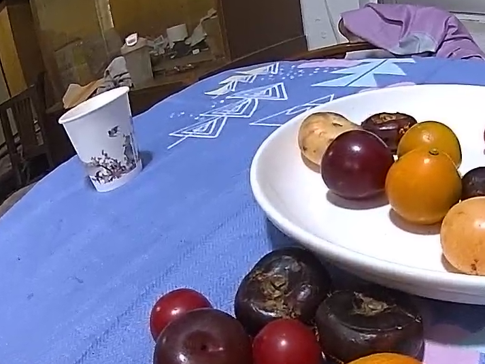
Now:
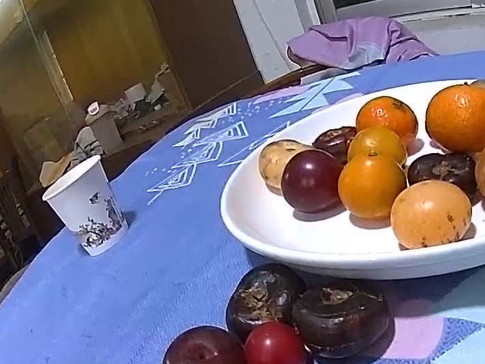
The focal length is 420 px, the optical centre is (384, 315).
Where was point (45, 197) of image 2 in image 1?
[62, 120]
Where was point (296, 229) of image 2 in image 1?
[330, 215]
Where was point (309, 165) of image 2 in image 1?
[356, 147]
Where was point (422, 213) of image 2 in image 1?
[480, 233]
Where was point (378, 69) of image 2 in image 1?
[432, 61]
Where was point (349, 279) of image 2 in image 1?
[383, 287]
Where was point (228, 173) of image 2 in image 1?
[261, 135]
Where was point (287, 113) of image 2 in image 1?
[332, 86]
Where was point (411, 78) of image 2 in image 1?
[469, 79]
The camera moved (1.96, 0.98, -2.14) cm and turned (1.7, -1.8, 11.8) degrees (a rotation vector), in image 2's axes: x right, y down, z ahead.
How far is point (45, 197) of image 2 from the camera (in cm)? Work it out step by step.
In image 1: (62, 120)
Lens distortion: too large to triangulate
Depth by eye ≈ 29.8 cm
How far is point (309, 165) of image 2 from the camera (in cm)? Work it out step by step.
In image 1: (356, 147)
Lens distortion: too large to triangulate
Depth by eye ≈ 23.4 cm
